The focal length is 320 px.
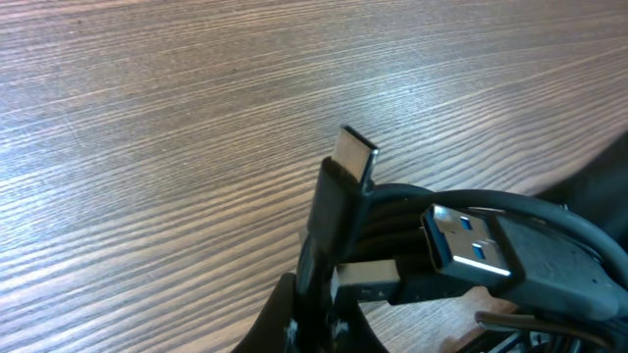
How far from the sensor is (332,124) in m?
0.24

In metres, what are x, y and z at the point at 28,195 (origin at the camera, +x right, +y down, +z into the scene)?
(-0.161, 0.010, 0.177)

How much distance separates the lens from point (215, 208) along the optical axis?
21.5 centimetres

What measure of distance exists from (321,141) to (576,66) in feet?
1.06

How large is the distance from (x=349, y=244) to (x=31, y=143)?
0.651 feet

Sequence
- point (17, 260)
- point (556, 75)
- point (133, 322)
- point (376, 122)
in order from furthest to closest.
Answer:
point (556, 75) → point (376, 122) → point (133, 322) → point (17, 260)

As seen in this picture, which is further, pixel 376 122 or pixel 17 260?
pixel 376 122

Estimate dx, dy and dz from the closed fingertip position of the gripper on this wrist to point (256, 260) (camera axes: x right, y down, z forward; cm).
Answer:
(-4.1, 2.5, 13.2)

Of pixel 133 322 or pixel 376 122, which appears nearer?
pixel 133 322

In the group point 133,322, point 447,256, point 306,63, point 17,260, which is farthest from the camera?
point 306,63

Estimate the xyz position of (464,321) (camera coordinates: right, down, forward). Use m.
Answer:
(0.146, 0.140, 0.308)

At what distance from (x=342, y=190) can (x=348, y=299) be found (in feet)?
0.09

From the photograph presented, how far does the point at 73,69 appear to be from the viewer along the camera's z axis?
0.18m

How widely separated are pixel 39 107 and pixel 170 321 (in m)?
0.15

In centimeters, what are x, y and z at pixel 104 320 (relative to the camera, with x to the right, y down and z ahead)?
(-12.9, 8.8, 19.4)

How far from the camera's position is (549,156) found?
0.34 metres

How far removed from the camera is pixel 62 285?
18.5 cm

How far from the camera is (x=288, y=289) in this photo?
0.08 metres

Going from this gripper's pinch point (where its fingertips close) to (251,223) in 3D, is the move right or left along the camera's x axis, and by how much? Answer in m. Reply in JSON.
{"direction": "left", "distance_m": 0.043}

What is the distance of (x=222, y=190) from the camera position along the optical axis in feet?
0.71

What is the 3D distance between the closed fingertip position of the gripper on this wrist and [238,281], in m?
0.14

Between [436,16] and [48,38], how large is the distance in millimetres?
282

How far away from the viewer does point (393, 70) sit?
0.26 metres

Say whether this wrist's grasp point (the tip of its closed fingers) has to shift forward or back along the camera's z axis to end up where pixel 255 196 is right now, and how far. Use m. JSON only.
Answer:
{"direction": "forward", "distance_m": 0.130}

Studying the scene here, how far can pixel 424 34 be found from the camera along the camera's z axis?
27.3 centimetres

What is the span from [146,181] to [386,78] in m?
0.19

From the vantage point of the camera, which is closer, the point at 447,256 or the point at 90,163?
the point at 447,256
